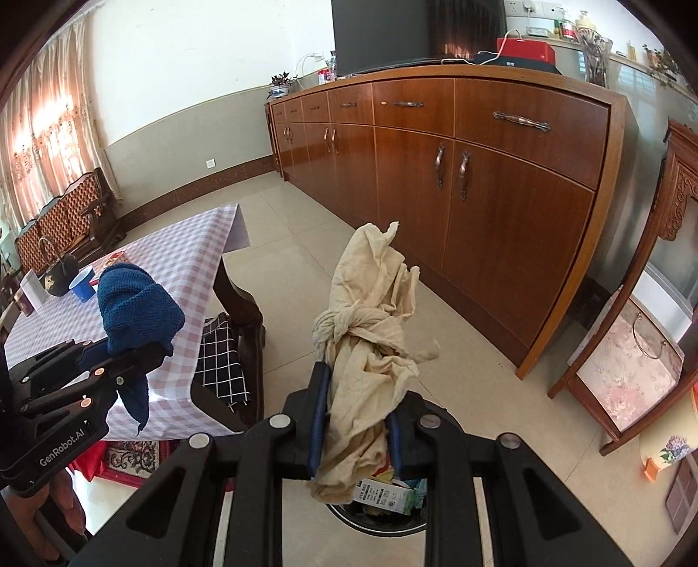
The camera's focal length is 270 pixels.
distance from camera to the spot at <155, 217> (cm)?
218.5 cm

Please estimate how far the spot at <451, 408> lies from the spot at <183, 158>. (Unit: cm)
292.9 cm

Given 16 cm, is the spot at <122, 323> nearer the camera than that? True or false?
true

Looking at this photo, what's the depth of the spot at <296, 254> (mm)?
1245 mm

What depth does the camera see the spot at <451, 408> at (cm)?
63.7 cm

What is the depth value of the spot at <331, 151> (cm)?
119.4 cm

